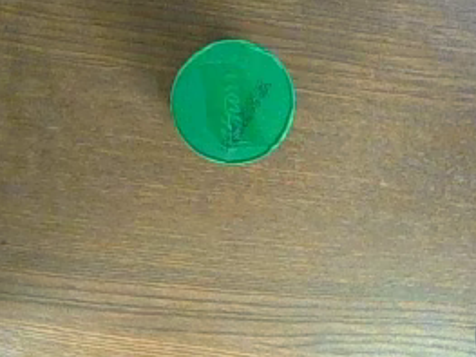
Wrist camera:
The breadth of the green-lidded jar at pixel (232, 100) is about 6.6 cm.
